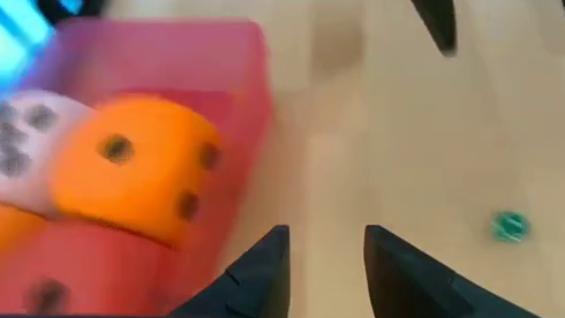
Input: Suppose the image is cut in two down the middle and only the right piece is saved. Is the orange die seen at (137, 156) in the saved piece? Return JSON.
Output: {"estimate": "no"}
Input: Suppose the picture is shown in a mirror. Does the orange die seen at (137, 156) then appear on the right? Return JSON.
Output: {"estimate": "yes"}
